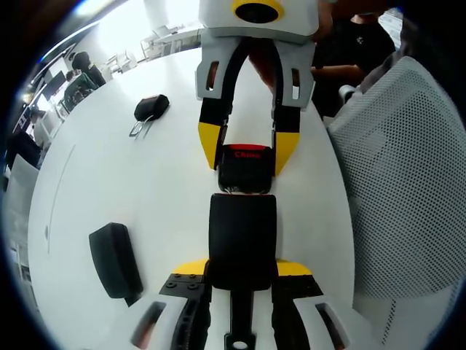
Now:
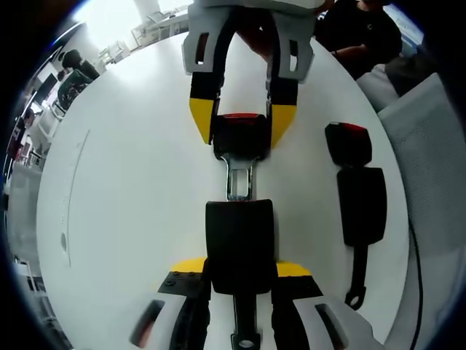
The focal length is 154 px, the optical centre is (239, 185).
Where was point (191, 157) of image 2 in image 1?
[118, 174]
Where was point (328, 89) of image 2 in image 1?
[264, 103]
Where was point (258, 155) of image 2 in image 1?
moved
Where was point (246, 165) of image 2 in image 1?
moved
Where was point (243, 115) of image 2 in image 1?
moved
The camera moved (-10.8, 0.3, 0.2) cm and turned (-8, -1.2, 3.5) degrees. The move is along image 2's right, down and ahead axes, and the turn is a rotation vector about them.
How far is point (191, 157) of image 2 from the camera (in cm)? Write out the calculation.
In image 1: (118, 174)
Lens distortion: too large to triangulate
Depth ≈ 15.5 cm
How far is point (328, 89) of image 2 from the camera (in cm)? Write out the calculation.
In image 1: (264, 103)
Lens distortion: too large to triangulate
Depth ≈ 17.9 cm
